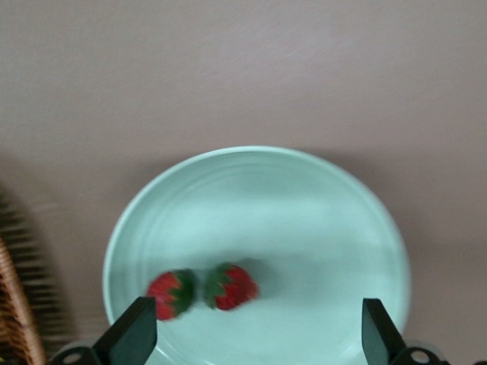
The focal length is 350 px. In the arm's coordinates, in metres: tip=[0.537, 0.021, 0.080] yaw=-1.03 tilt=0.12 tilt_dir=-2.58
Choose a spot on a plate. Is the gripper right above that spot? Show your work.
Plate: at (280, 212)
Where the gripper would land: (267, 239)
Error right in the image ≈ 0.010 m
Error up in the image ≈ 0.019 m
Image right, in the arm's axes = (cos(yaw), sin(yaw)) = (cos(-1.03), sin(-1.03)) = (0.515, -0.857)
Image up, in the arm's axes = (-sin(yaw), cos(yaw)) = (0.857, 0.515)
Move = error right × image right + error up × image up = 0.010 × (0.515, -0.857) + 0.019 × (0.857, 0.515) = (0.021, 0.001) m
Goal = tip + move = (0.537, 0.021) + (0.021, 0.001) = (0.558, 0.022) m
Distance to move = √(0.021² + 0.001²) = 0.021 m
Lined up (within 0.02 m)? 0.021 ≥ 0.02, so no
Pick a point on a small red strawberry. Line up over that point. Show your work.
Small red strawberry: at (230, 287)
Where the gripper would land: (267, 239)
Error right in the image ≈ -0.024 m
Error up in the image ≈ -0.025 m
Image right, in the arm's axes = (cos(yaw), sin(yaw)) = (cos(-1.03), sin(-1.03)) = (0.515, -0.857)
Image up, in the arm's axes = (-sin(yaw), cos(yaw)) = (0.857, 0.515)
Move = error right × image right + error up × image up = -0.024 × (0.515, -0.857) + (-0.025) × (0.857, 0.515) = (-0.034, 0.008) m
Goal = tip + move = (0.537, 0.021) + (-0.034, 0.008) = (0.503, 0.029) m
Distance to move = √((-0.034)² + 0.008²) = 0.035 m
Already lined up (within 0.02 m)? 0.035 ≥ 0.02, so no
